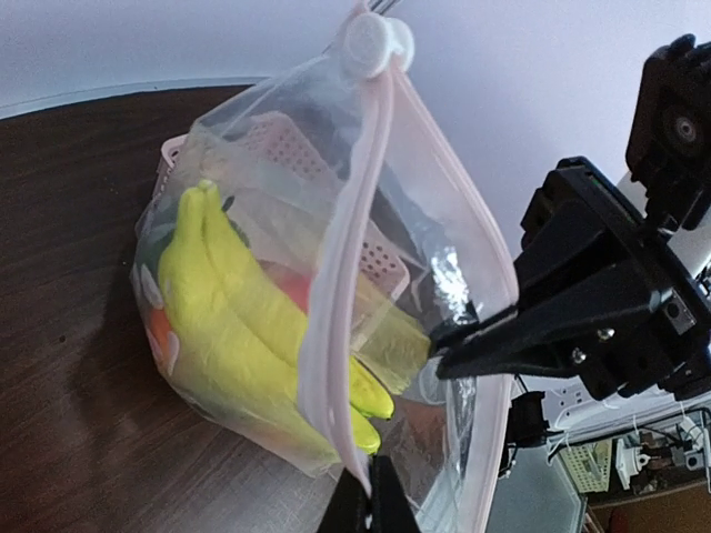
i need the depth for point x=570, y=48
48.2 centimeters
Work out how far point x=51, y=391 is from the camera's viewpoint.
23.4 centimeters
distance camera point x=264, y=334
19.2 centimeters
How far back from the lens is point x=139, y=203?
36.5 centimeters
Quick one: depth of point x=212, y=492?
29.5 centimeters
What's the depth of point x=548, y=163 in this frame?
58.4 centimeters
